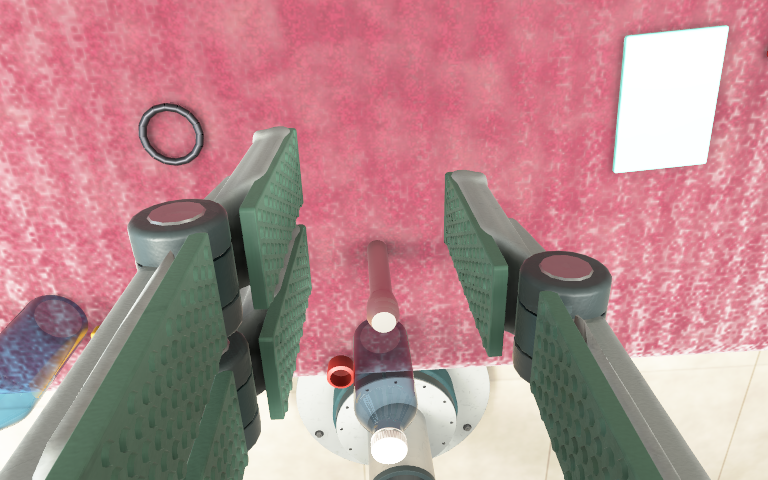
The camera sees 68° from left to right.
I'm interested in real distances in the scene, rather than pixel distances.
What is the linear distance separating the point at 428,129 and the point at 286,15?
0.174 meters

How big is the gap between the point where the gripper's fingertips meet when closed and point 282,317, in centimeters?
4.2

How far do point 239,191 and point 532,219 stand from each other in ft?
1.759

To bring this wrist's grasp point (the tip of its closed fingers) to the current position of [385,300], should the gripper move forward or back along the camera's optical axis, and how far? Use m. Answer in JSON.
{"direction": "forward", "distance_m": 0.337}

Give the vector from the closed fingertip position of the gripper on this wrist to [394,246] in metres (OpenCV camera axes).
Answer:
(0.014, 0.007, 0.461)

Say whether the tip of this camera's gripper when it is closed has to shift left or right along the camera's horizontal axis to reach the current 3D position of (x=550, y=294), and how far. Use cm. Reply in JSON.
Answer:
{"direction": "right", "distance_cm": 3.7}

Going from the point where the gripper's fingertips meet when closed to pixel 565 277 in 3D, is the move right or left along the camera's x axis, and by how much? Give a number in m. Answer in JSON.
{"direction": "right", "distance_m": 0.041}

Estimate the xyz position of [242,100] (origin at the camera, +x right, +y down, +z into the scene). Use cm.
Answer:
(-13.9, -13.7, 55.8)

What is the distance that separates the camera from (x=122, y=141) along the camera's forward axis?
0.569m

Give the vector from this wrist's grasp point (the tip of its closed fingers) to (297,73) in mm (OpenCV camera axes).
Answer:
(-81, -161, 374)

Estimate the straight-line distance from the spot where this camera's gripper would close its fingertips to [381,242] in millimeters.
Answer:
454

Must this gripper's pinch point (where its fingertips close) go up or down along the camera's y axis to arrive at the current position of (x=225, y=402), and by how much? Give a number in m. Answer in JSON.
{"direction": "down", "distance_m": 0.034}

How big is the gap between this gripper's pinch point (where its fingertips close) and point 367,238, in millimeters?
456

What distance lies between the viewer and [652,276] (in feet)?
2.208

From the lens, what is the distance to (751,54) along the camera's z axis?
1.852 feet

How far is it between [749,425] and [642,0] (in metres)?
1.794

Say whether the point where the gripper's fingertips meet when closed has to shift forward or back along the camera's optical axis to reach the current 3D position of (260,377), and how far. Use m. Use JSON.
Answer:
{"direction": "back", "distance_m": 0.021}

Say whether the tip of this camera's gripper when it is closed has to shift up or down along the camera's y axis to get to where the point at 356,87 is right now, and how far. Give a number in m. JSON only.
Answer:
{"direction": "up", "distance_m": 0.149}

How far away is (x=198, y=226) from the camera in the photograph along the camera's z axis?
112 mm

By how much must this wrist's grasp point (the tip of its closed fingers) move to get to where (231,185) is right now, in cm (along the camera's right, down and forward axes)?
(-3.4, -1.3, -4.0)
